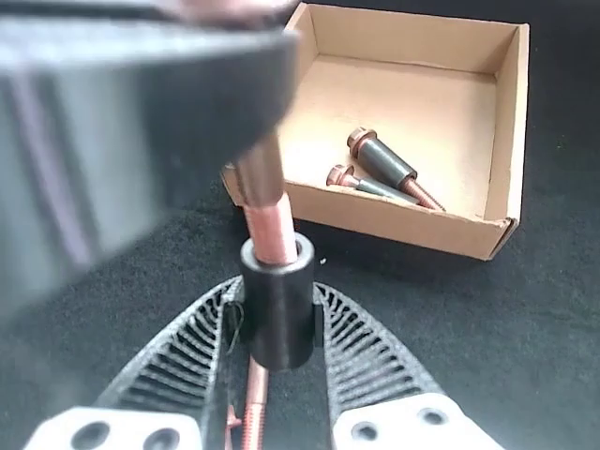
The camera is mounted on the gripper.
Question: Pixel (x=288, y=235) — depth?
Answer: 10.4 cm

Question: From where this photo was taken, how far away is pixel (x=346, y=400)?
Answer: 8.5 cm

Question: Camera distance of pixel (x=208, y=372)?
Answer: 9.0 cm

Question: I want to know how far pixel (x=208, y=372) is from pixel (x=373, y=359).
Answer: 3.6 cm

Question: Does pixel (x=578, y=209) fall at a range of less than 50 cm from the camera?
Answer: Yes

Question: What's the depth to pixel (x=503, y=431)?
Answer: 19.4 cm

